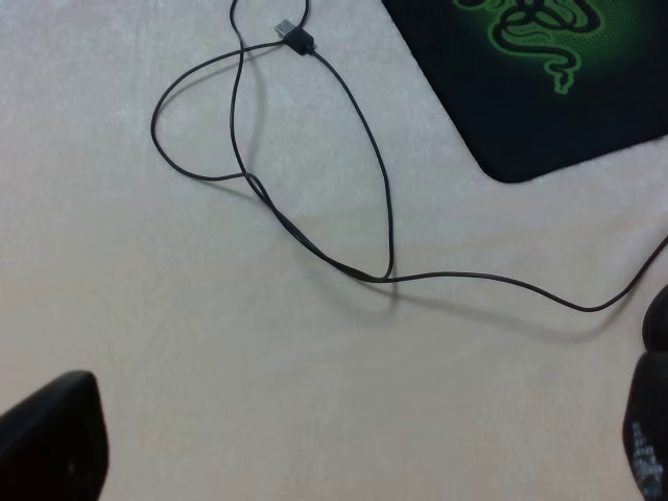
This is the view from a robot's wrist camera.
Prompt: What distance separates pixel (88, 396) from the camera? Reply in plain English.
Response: About 11.6 centimeters.

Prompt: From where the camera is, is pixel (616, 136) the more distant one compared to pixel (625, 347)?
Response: Yes.

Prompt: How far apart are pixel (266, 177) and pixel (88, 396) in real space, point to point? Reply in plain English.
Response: Straight line: 30.4 centimeters.

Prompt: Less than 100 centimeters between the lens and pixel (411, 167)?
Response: Yes.

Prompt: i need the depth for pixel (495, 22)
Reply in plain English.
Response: Its depth is about 48.1 centimeters.

